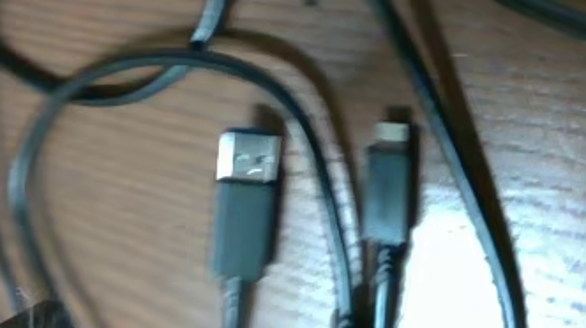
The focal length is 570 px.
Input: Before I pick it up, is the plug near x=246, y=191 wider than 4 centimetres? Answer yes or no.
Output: no
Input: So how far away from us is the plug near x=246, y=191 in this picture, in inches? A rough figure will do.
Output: roughly 6 inches
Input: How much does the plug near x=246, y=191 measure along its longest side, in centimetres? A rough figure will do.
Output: roughly 4 centimetres
